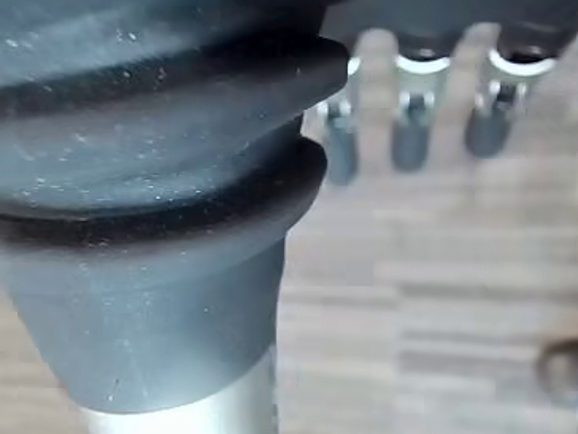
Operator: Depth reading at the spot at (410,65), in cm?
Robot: 12.7 cm
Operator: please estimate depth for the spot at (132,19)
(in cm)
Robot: 4.9 cm
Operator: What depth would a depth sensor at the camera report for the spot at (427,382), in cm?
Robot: 53.2 cm
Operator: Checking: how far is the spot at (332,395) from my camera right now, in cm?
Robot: 57.6 cm
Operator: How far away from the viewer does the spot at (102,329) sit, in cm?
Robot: 7.7 cm
